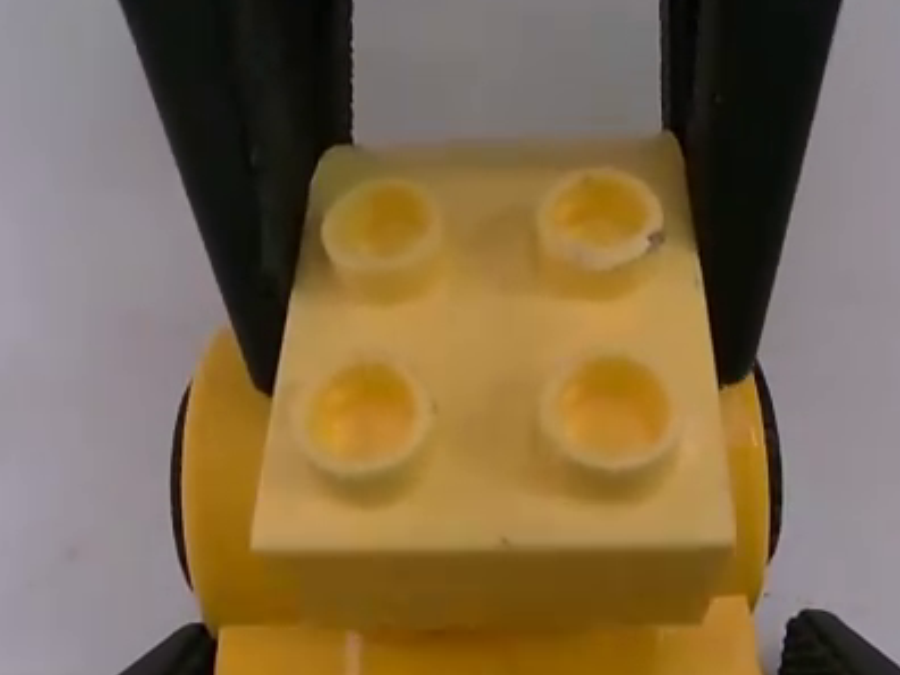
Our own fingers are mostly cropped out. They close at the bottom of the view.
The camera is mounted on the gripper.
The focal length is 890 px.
For a straight-on approach to the yellow block @ (494, 446), shift the end effector 0 cm to the left and 4 cm up.
